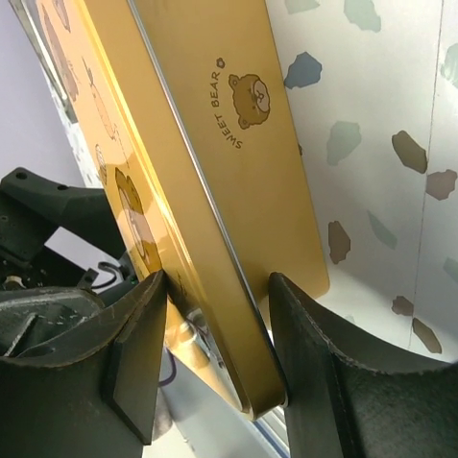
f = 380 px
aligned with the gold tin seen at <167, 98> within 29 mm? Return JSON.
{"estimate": false}
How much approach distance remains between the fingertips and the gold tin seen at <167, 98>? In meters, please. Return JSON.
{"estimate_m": 0.016}
